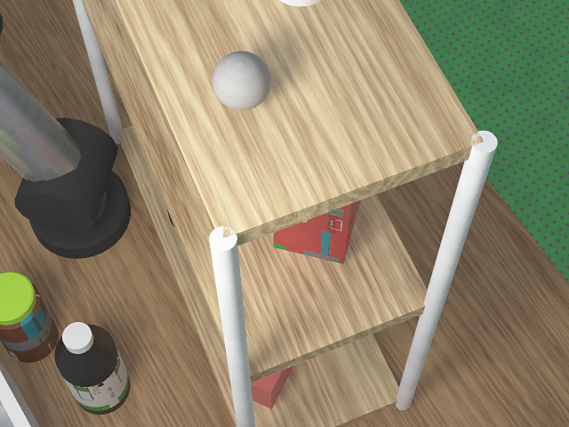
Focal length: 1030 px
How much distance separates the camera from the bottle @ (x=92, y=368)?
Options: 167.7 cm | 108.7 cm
108.7 cm
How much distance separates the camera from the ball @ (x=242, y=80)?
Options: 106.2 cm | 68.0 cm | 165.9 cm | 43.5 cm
68.0 cm
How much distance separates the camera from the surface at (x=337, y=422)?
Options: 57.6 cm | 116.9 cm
116.9 cm
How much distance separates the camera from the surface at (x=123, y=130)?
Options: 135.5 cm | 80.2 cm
135.5 cm
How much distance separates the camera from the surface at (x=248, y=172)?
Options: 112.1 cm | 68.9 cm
68.9 cm
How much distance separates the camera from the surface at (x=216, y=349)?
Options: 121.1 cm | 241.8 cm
121.1 cm
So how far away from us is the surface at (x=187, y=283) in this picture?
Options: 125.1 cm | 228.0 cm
125.1 cm
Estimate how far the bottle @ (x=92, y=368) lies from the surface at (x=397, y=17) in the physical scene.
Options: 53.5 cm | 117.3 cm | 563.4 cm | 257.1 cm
53.5 cm
